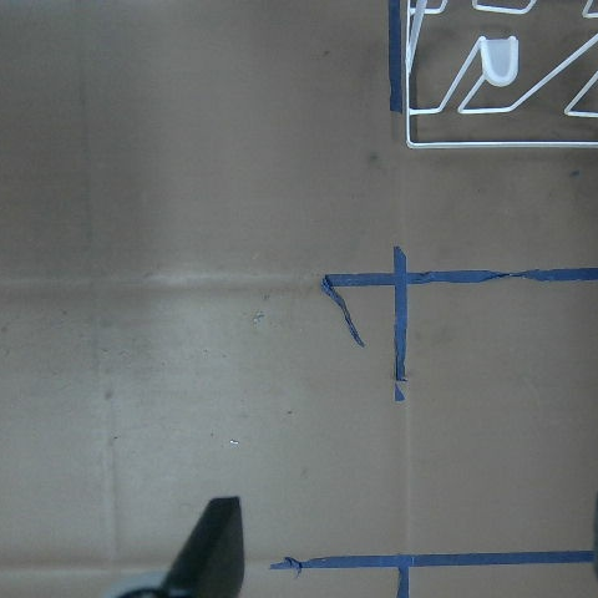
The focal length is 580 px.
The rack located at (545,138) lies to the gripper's right.
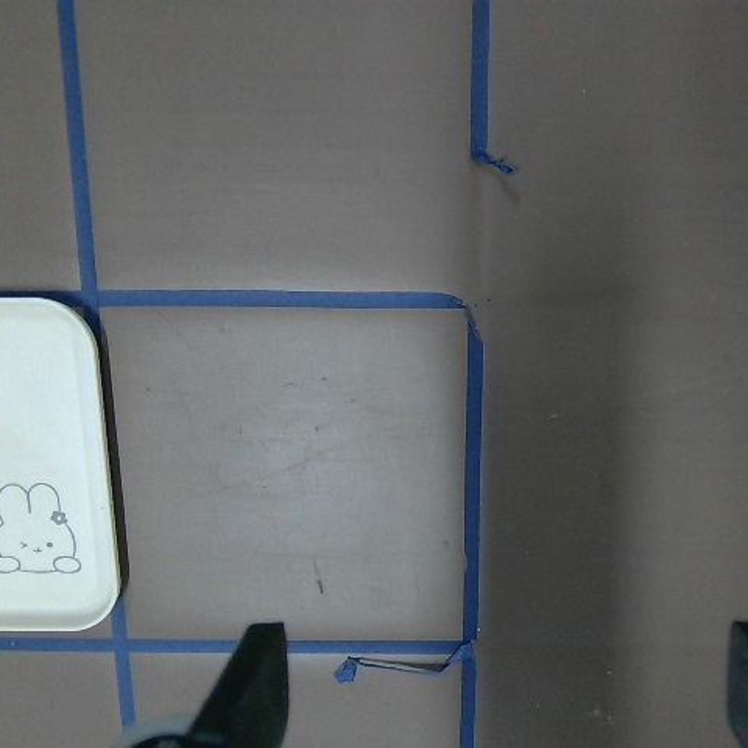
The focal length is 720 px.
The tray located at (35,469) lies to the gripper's left.
